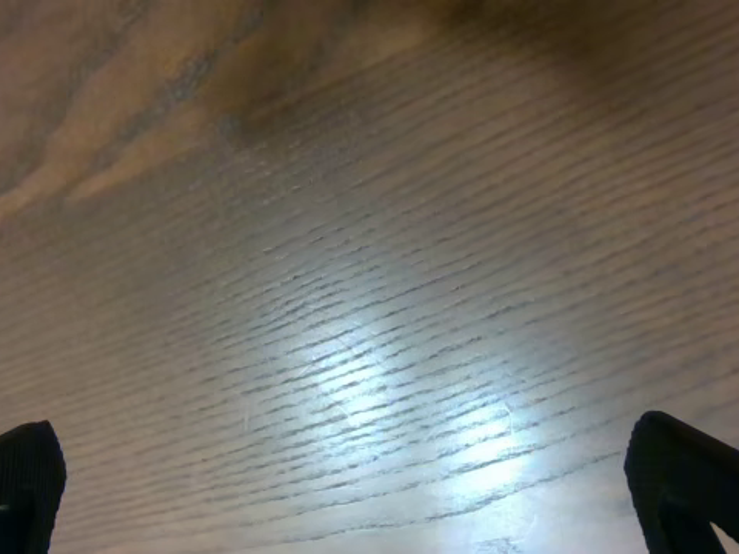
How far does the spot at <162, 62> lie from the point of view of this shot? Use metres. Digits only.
0.155
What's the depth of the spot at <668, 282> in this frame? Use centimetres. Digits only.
15.6
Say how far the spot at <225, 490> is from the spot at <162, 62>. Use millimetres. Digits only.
168
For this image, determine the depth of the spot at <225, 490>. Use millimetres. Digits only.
211
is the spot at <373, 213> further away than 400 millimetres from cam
No.
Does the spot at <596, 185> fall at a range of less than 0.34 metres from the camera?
Yes.
